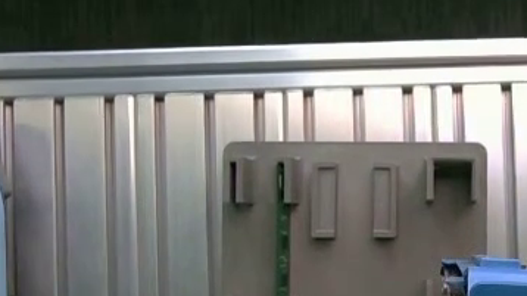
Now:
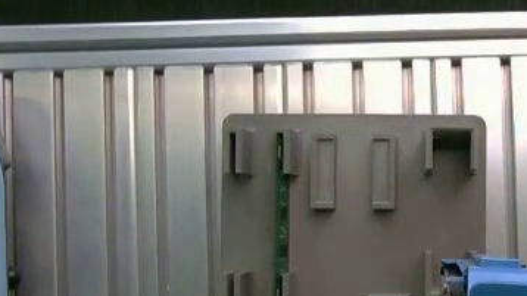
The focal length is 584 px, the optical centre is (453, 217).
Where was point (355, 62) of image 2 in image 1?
[356, 89]
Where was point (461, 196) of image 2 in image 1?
[462, 224]
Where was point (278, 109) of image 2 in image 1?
[279, 137]
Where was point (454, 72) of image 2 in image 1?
[455, 99]
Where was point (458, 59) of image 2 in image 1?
[459, 86]
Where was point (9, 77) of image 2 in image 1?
[10, 104]
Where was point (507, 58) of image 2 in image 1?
[508, 84]
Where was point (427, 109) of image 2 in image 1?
[428, 137]
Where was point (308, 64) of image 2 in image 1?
[308, 91]
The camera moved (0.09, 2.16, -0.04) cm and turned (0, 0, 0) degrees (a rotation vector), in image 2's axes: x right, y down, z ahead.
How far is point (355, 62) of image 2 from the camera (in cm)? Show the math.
Same point in image 1: (356, 89)
Lens distortion: small
Corrected for the turn = (356, 89) rotated by (0, 0, 0) degrees = (356, 89)
Parallax in y = 89 − 62 = 27 px
Pixels from centre = 89 − 217 = -128 px
Depth = (focal length × move down − pixels from centre × move ahead) / parallax = (584 × 2.16 − (-128) × (-0.04)) / 27 = (1261.44 − 5.12) / 27 = 1256.32 / 27 = 46.5 cm
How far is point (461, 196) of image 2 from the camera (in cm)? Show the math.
Same point in image 1: (462, 224)
Lens distortion: small
Corrected for the turn = (462, 224) rotated by (0, 0, 0) degrees = (462, 224)
Parallax in y = 224 − 196 = 28 px
Pixels from centre = 224 − 217 = 7 px
Depth = (focal length × move down − pixels from centre × move ahead) / parallax = (584 × 2.16 − 7 × (-0.04)) / 28 = (1261.44 − (-0.28)) / 28 = 1261.72 / 28 = 45.1 cm
